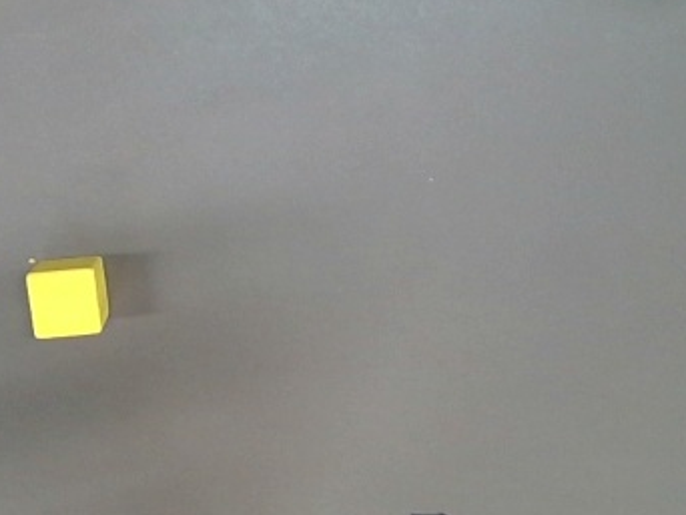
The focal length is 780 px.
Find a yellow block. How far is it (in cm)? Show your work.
Location: (65, 287)
Endpoints: (28, 301), (106, 293)
Size in the image = sqrt((106 - 28)^2 + (301 - 293)^2) = 78 px
Physical size ≈ 5.5 cm
Distance from the camera = focal length * physical size / size in the image = 780 * 5.5 / 78 = 55.0 cm
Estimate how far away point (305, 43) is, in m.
0.566
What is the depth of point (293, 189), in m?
0.587
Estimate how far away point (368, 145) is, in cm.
58.0
